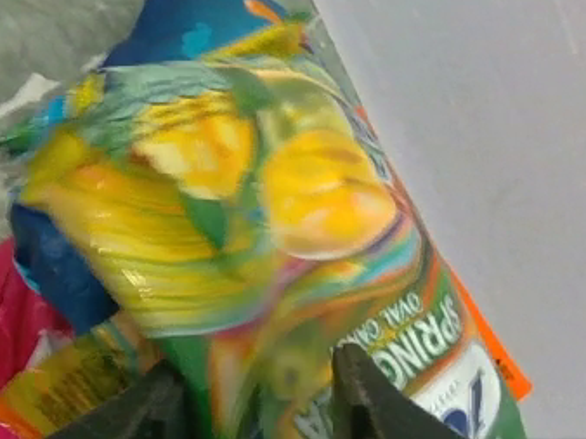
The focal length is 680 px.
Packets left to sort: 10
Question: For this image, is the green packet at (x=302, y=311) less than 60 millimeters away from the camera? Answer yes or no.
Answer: no

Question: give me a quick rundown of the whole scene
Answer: A pile of colorful, shiny packets fills the left and middle, with a mostly green one on top. A plain pale grey surface takes up the right side. Dark blurry gripper tips show at the bottom edge.

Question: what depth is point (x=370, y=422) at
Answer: about 94 millimeters

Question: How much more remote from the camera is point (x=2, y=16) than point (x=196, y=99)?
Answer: about 96 millimeters

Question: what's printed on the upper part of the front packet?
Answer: It has glossy yellow fruit pictures on a green background.

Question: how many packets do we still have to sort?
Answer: There are 10 packets left to sort.

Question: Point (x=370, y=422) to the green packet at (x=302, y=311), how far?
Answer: about 45 millimeters

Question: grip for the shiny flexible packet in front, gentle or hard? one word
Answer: Gentle

